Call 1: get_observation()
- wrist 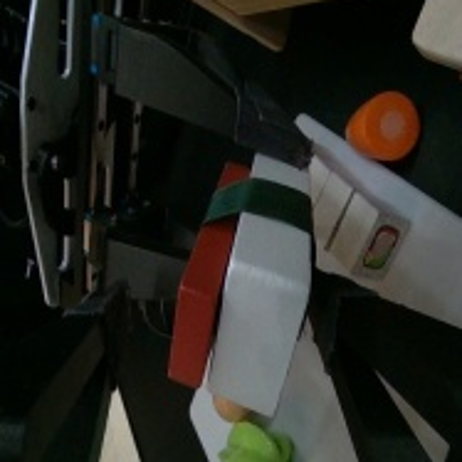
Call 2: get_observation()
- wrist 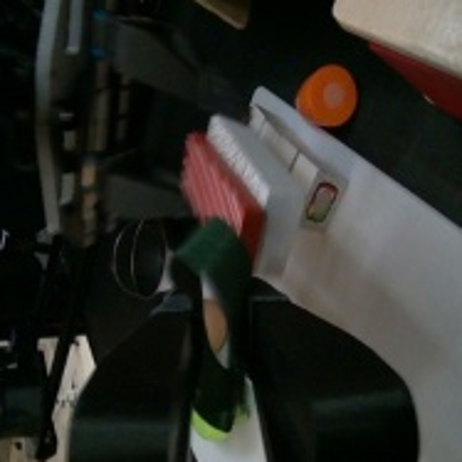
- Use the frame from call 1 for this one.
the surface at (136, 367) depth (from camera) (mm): 570
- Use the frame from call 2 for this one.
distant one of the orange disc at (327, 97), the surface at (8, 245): surface at (8, 245)
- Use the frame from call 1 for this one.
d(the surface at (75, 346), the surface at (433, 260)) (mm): 223
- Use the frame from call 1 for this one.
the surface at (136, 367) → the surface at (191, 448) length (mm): 178
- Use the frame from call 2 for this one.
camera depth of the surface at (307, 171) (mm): 282
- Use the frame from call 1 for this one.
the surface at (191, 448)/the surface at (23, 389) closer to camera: surface at (23, 389)
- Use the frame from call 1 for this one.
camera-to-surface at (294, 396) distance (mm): 314
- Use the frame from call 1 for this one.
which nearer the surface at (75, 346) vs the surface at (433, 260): surface at (75, 346)
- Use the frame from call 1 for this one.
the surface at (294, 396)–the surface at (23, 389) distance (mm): 268
